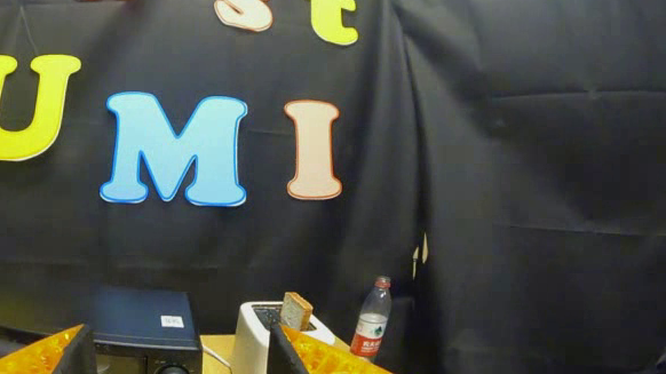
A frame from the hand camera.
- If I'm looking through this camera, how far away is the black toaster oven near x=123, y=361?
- 32cm.
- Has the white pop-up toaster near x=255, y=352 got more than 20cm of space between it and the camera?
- Yes.
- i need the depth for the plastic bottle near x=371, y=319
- 72cm.
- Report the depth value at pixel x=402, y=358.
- 99cm.
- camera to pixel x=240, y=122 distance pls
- 96cm.
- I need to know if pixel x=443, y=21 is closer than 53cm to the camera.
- No.
